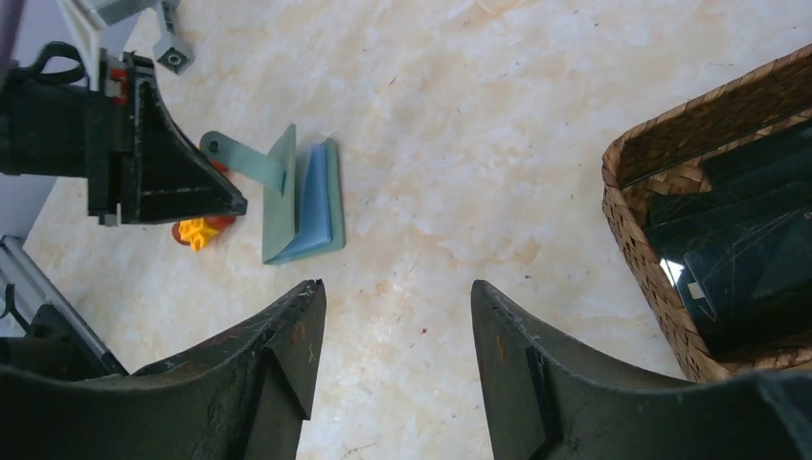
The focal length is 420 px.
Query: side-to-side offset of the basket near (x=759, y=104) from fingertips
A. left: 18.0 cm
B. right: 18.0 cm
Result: B
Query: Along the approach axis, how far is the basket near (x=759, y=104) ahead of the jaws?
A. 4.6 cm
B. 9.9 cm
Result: B
